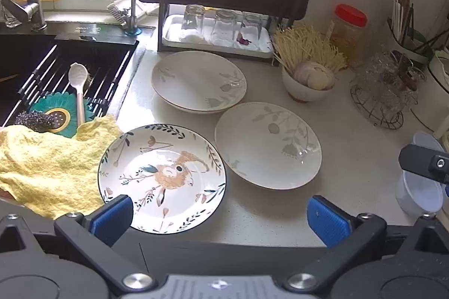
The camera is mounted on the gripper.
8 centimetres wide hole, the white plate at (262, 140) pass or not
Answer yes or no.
no
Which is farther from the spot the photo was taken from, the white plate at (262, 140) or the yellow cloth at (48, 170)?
the white plate
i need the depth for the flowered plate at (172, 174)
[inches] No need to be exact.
16 inches
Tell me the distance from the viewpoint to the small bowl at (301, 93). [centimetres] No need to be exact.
54 centimetres
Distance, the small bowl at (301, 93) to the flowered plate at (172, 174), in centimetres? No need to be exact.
30 centimetres
